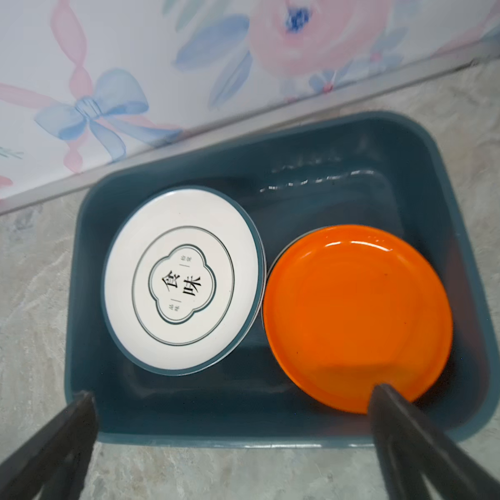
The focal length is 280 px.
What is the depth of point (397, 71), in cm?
33.2
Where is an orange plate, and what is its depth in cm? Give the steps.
Location: (356, 316)
Edges: (268, 342), (446, 293)
Size in pixels = √((446 - 268)² + (342 - 293)²) = 185 px
True size ≈ 15.4 cm
Distance from the camera = focal length · true size / size in pixels = 280 · 15.4 / 185 = 23.3 cm
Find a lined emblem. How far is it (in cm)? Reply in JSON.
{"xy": [181, 285], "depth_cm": 30.4}
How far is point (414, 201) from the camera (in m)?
0.26
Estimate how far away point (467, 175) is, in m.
0.28
